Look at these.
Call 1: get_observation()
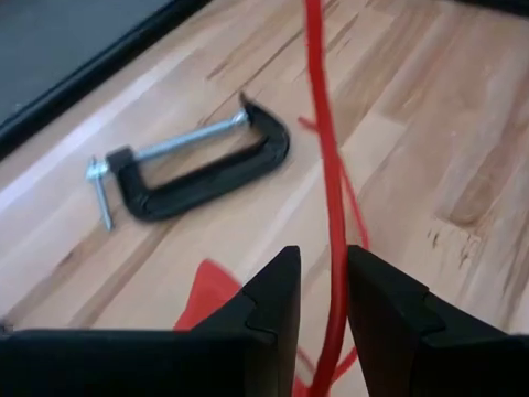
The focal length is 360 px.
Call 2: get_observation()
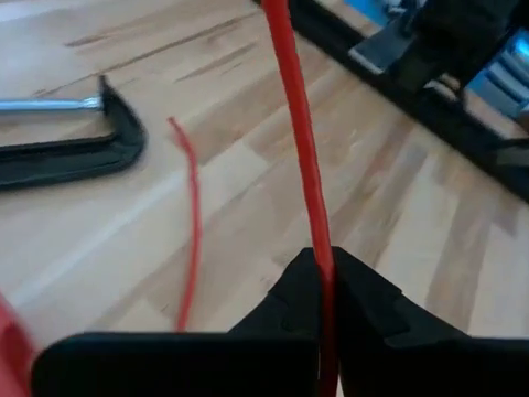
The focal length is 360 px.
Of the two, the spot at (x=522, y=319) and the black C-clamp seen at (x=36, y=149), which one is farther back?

The spot at (x=522, y=319).

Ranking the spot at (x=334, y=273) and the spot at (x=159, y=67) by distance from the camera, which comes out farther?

The spot at (x=159, y=67).

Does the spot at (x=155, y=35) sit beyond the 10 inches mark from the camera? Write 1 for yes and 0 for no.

1

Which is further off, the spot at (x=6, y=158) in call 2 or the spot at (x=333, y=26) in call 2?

The spot at (x=333, y=26) in call 2.

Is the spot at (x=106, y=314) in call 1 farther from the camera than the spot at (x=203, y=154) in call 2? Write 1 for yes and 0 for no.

0

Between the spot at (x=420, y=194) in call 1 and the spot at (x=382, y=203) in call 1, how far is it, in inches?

1.3 inches.

